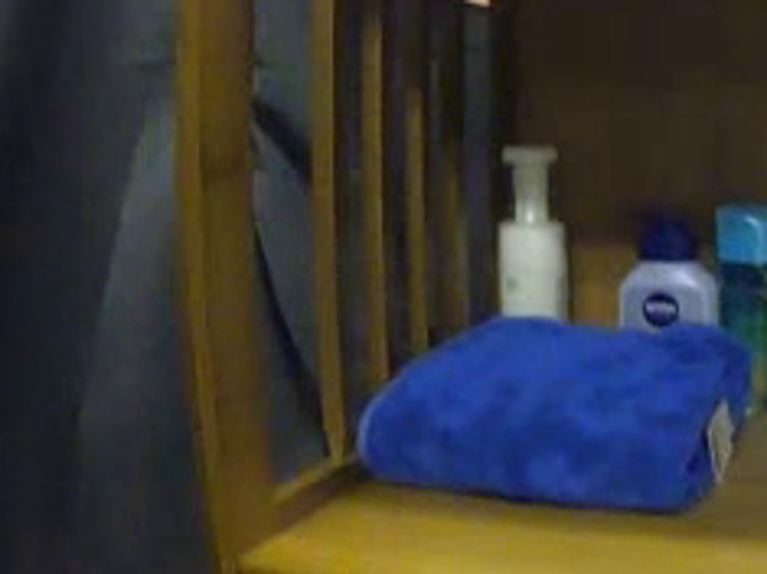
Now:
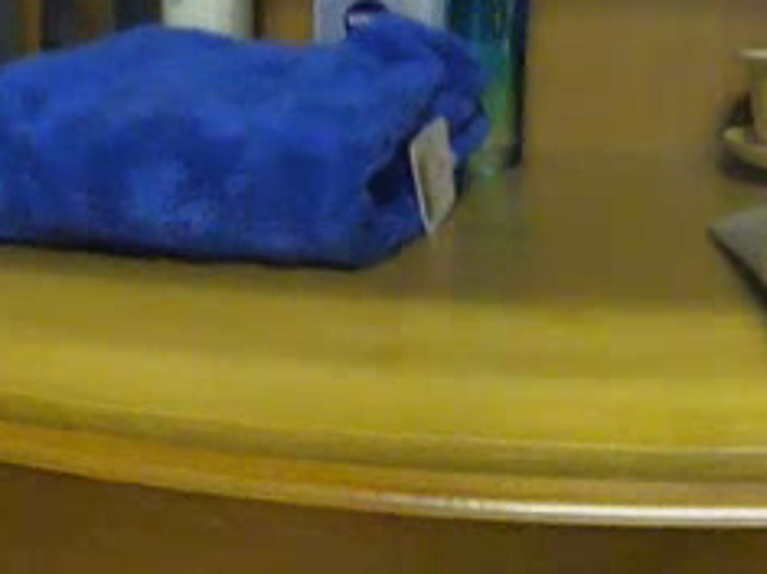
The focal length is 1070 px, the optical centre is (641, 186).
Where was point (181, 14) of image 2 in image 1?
[518, 300]
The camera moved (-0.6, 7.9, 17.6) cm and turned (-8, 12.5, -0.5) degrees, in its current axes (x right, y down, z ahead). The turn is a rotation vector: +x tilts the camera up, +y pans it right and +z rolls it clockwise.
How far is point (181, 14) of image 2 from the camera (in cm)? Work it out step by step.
Match in image 1: (518, 300)
Lens distortion: too large to triangulate
Depth: about 49.6 cm
